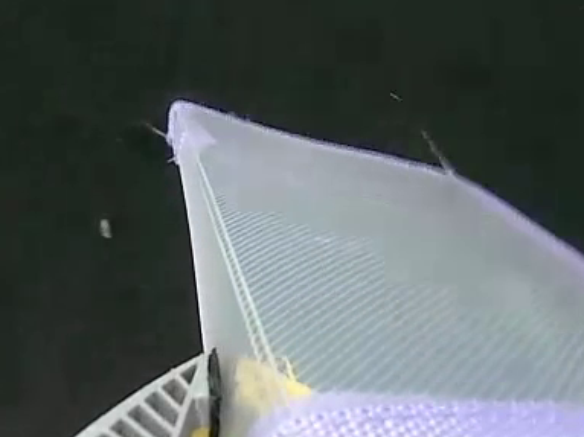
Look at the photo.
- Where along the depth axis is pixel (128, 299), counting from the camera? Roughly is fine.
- 30 centimetres
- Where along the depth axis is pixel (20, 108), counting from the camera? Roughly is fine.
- 30 centimetres
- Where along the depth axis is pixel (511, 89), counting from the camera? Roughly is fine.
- 33 centimetres
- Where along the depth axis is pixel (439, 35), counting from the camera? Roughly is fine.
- 33 centimetres
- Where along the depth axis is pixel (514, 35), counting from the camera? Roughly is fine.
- 33 centimetres
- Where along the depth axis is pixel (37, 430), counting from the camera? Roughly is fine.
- 29 centimetres
